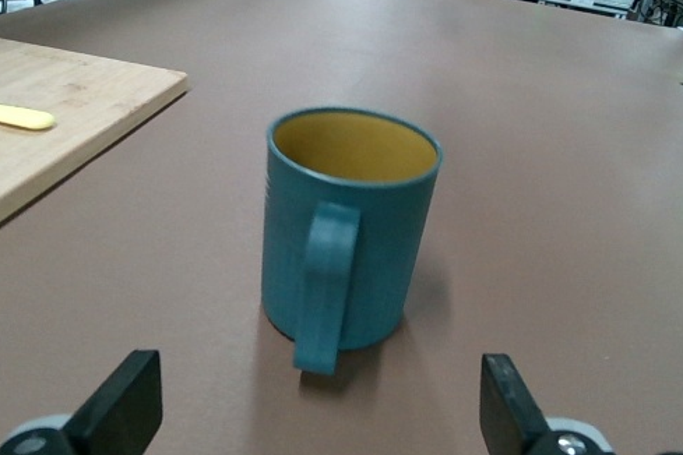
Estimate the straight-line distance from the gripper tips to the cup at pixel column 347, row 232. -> 2.2 inches
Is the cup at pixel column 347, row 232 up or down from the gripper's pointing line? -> up
